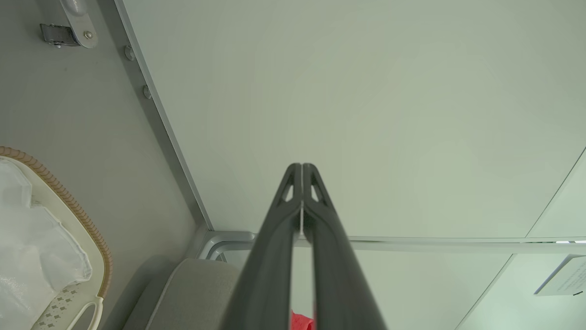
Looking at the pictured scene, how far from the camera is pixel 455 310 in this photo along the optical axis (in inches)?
41.73

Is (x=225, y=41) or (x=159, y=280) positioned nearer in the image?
(x=225, y=41)

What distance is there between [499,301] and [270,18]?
138.1 centimetres

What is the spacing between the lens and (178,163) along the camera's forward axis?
0.844m

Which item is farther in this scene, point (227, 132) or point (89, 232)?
point (227, 132)

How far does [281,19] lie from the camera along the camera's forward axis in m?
0.489

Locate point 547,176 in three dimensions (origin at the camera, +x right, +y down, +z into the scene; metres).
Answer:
(0.689, 0.034, 0.606)

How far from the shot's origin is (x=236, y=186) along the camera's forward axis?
2.578ft

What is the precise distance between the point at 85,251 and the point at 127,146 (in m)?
0.320

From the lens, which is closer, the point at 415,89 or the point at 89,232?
the point at 89,232

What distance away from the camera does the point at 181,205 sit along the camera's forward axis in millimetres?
865

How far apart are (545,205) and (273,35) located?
35.49 inches

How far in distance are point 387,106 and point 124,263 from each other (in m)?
0.779

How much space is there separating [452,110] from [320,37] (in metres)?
0.351

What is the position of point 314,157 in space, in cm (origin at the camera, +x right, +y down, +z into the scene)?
(6.3, -2.3, 68.5)

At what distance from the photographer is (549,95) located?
1.593 ft

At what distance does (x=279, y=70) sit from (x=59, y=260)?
552mm

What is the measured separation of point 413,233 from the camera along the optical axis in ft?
2.679

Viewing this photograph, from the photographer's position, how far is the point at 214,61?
55.6cm

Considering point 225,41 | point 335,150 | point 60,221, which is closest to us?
point 60,221

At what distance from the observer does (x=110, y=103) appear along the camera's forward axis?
1.866 ft

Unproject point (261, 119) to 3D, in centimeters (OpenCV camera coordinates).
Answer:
(-8.2, -12.2, 63.5)

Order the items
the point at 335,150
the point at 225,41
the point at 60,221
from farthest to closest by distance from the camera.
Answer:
1. the point at 335,150
2. the point at 225,41
3. the point at 60,221
